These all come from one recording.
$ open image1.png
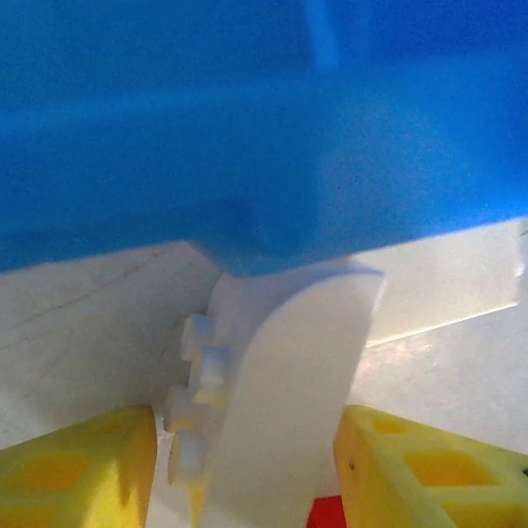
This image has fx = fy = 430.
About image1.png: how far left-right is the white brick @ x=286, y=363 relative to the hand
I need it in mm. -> Right: 6 mm
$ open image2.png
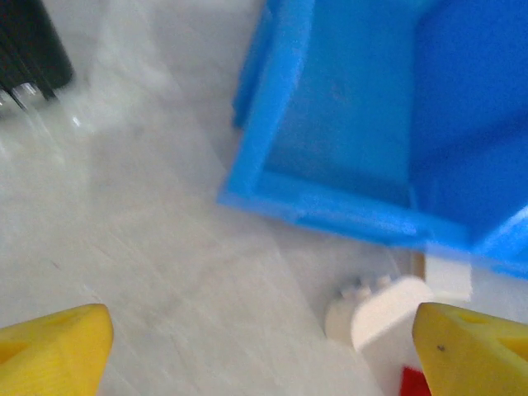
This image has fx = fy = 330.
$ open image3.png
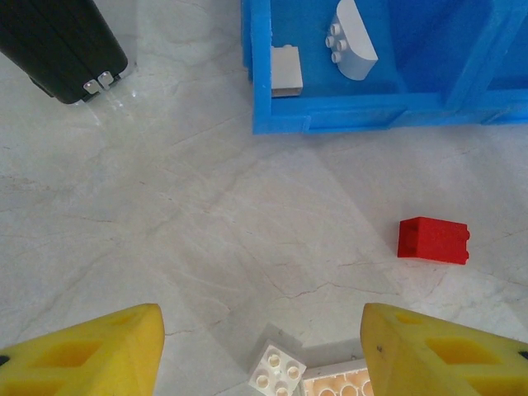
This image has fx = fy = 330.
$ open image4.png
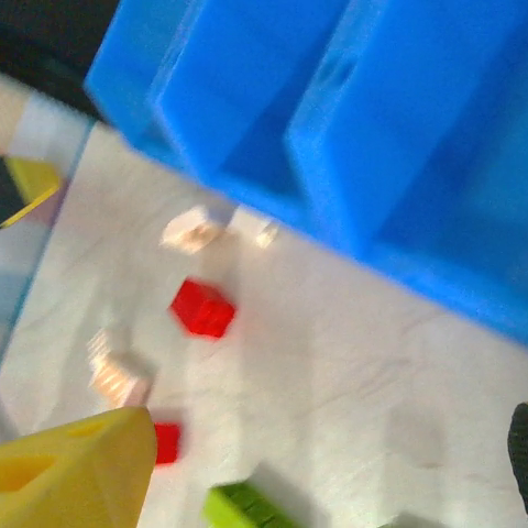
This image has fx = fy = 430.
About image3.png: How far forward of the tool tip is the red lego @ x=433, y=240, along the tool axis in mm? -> 136 mm
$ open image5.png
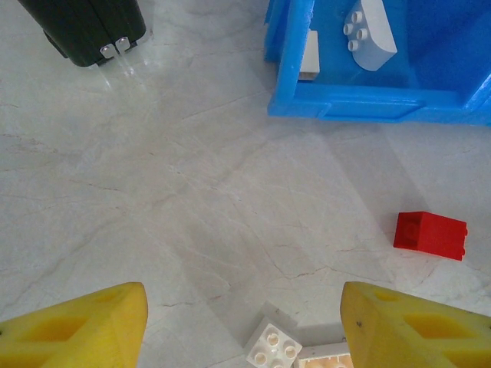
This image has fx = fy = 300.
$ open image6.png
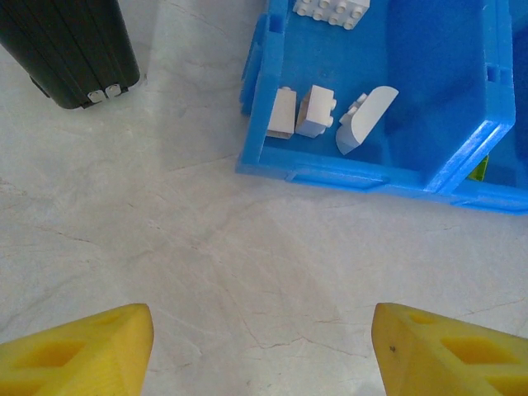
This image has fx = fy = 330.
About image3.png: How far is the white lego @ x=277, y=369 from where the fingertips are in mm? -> 165 mm
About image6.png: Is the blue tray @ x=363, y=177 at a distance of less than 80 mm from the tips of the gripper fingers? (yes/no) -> No
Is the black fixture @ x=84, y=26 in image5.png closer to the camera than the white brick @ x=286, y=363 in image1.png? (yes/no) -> No
